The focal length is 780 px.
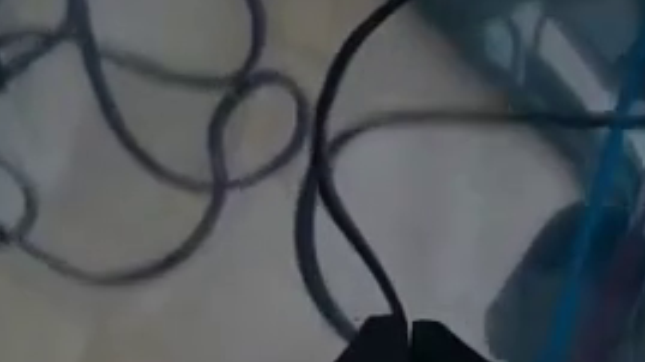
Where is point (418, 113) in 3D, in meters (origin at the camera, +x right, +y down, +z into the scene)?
(0.073, -0.051, 0.597)

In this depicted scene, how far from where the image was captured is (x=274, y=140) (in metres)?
0.47

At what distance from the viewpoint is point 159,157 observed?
15.86 inches

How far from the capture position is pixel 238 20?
489mm

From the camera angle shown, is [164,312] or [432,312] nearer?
[164,312]

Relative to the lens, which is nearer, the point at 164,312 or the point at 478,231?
the point at 164,312

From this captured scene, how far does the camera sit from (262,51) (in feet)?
1.62

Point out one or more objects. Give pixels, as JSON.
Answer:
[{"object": "thin dark rubber band", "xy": [322, 161]}]

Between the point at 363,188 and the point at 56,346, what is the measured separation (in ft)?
0.80

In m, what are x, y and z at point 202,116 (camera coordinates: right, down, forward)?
(-0.067, -0.036, 0.436)

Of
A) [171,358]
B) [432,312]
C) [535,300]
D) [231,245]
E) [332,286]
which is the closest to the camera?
[535,300]

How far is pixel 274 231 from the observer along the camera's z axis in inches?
17.43

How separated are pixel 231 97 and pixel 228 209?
7.3 cm

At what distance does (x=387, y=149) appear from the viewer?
551mm

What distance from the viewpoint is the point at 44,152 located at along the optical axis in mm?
355

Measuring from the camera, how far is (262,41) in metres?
0.50

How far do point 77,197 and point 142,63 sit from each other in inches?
3.67

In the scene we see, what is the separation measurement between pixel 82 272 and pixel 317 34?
0.863 ft
